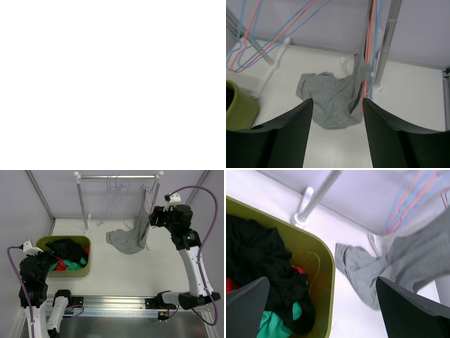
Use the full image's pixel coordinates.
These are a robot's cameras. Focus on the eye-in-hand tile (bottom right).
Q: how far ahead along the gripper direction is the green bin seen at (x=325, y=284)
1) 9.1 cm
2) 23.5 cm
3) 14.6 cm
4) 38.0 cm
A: 3)
